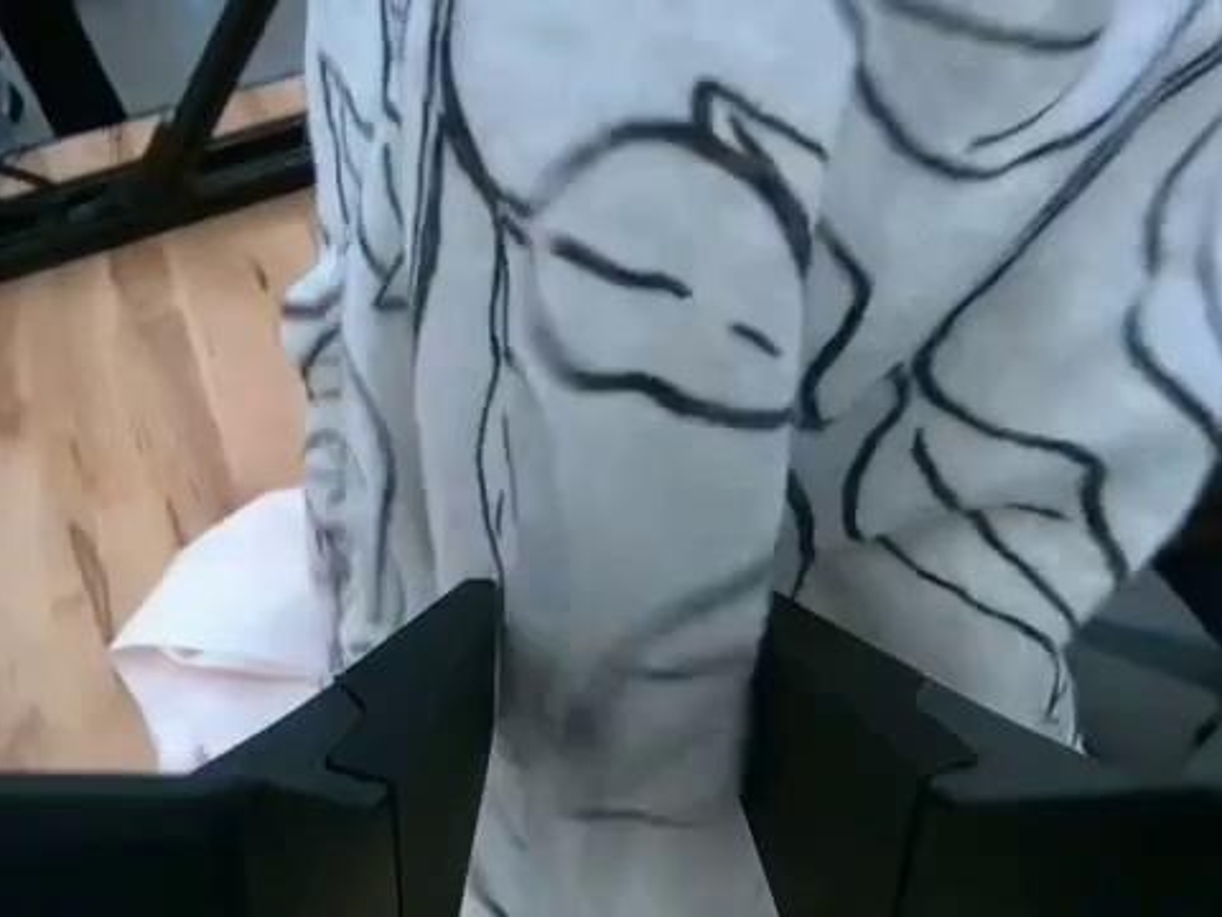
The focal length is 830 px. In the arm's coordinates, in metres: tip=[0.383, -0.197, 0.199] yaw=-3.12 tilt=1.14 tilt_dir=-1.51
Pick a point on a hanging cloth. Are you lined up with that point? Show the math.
Hanging cloth: pixel (683, 306)
Spot straight below the gripper: (612, 610)
Gap right in the image ≈ 0.008 m
Gap up in the image ≈ 0.000 m
Image right, in the arm's axes = (cos(yaw), sin(yaw)) = (cos(-3.12), sin(-3.12)) = (-1.000, -0.022)
Image up, in the arm's axes = (-sin(yaw), cos(yaw)) = (0.022, -1.000)
Move = gap right · image right + gap up · image up = 0.008 · (-1.000, -0.022) + 0.000 · (0.022, -1.000) = (-0.008, 0.000) m
Target = tip + move = (0.383, -0.197) + (-0.008, 0.000) = (0.375, -0.197) m
Length of the move = √((-0.008)² + 0.000²) = 0.008 m
Lined up (within 0.02 m)? 0.008 < 0.02, so yes
